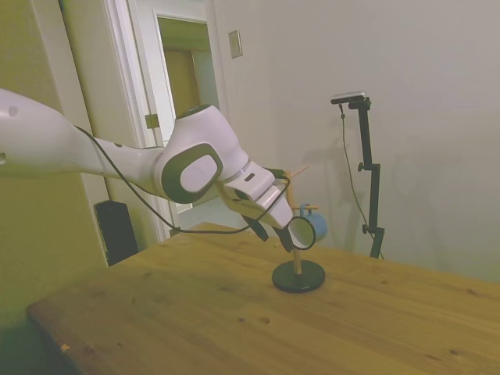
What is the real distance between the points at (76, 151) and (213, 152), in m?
0.21
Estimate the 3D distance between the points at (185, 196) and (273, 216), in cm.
15.9
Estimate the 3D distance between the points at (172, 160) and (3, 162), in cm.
20.9
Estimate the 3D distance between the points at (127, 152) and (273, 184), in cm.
26.9
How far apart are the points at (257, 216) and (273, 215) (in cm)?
7.1
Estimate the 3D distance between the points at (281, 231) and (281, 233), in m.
0.005
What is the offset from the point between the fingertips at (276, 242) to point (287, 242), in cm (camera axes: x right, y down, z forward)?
1.8, -0.9, -5.1
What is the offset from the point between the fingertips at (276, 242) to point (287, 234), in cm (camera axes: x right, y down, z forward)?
1.8, -2.7, -5.8
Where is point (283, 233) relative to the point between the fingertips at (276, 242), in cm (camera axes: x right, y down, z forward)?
0.8, -3.0, -6.7
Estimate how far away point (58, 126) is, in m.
0.40
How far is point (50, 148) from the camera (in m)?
0.39
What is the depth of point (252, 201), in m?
0.56
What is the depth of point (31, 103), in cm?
38.0
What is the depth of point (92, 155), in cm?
50.9
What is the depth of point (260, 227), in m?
0.71
